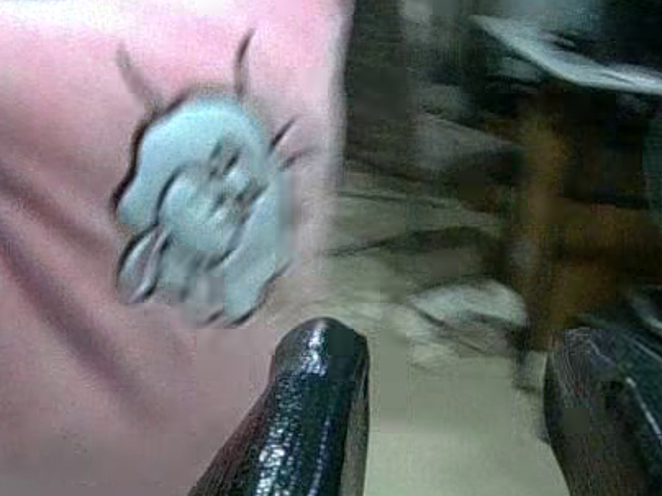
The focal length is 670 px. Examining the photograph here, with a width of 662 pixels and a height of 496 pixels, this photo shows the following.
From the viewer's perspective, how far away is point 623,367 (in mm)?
70

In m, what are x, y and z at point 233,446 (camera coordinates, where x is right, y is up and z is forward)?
(-0.010, -0.021, 0.070)

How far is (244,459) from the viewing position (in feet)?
0.210

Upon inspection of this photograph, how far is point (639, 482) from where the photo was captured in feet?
0.204

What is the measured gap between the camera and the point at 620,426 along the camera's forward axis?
2.58 inches

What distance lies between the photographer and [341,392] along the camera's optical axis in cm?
7.3

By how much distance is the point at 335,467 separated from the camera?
64 millimetres

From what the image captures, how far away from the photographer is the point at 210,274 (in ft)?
1.031

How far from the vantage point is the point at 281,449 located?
64 mm

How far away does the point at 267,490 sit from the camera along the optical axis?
6.0 cm
